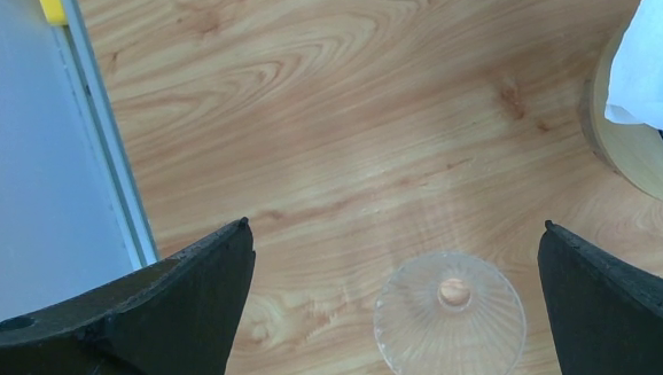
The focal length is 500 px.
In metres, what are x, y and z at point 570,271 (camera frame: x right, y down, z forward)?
(0.059, 0.021, 0.115)

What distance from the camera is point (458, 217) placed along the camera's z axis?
38.0cm

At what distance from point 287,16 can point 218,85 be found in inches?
3.21

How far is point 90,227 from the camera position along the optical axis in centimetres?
48.7

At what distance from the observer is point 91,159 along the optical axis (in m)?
0.512

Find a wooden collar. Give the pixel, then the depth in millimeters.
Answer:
(638, 163), 244 millimeters

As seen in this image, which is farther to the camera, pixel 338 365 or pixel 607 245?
pixel 338 365

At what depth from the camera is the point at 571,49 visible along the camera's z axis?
0.346 metres

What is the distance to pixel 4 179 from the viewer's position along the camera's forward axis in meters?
0.421

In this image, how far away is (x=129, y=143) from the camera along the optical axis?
45.6 cm

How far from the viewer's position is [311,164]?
411mm

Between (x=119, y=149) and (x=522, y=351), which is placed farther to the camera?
(x=119, y=149)

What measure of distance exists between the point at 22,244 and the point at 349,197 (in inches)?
10.03

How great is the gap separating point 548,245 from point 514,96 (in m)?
0.256

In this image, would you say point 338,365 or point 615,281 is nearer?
point 615,281

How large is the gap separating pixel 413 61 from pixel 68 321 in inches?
13.31

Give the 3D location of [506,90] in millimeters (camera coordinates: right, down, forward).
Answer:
(133, -74, 362)

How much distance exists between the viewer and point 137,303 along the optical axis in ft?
0.295
